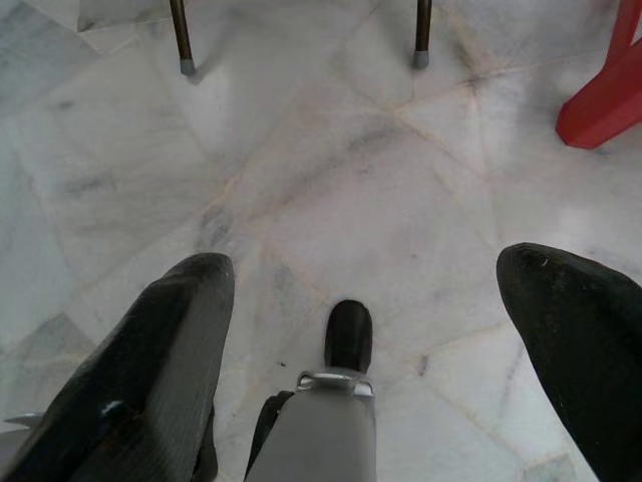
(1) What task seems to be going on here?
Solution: No clear task can be seen; the open gripper is just pointed down toward the floor and holds nothing between its fingers.
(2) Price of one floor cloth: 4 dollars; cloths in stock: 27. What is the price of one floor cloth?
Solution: One floor cloth costs 4 dollars.
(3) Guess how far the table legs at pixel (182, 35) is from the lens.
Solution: 68.6 centimetres.
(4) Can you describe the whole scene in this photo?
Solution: The camera looks down at a pale, marble-like floor with grey streaks and irregular seams. Two dark gripper fingers reach in from the lower corners, with a grey and black part between them at the bottom. Two thin legs with grey tips stand at the top, and part of a red object shows at the upper right.
